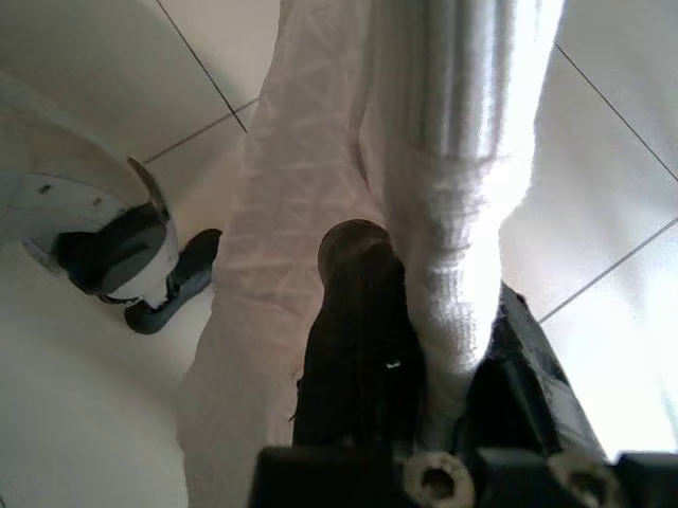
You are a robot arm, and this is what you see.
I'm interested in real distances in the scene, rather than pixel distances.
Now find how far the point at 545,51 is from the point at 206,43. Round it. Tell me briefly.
Just about 27 inches.
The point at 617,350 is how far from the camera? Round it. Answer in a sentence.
The camera is 24 inches from the point at 617,350.
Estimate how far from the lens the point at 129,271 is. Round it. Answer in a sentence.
It's 13 inches away.
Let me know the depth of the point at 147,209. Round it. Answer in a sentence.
It's about 12 inches away.
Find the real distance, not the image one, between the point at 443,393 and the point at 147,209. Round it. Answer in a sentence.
That's roughly 11 inches.
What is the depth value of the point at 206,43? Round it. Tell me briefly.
25 inches, roughly.
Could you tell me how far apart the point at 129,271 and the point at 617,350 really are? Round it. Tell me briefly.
Looks like 25 inches.
